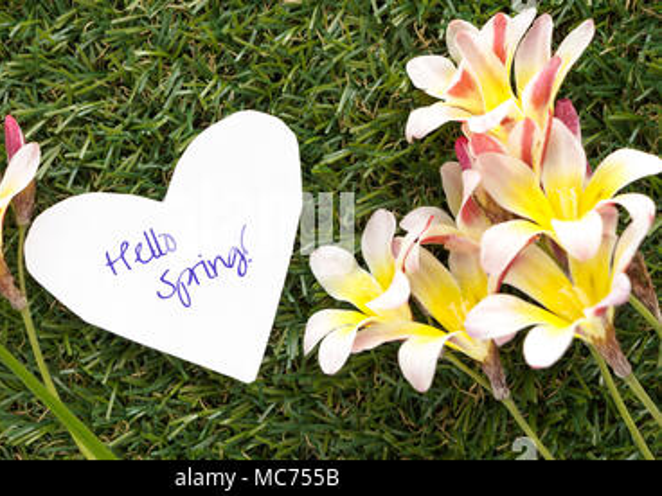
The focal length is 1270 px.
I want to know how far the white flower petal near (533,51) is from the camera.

approx. 417 mm

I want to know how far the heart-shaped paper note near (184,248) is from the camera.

approx. 446 mm

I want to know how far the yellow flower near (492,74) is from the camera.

approx. 412 mm

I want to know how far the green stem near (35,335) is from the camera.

approx. 447 mm

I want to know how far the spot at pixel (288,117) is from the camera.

approx. 451 mm

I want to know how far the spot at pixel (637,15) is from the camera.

approx. 440 mm

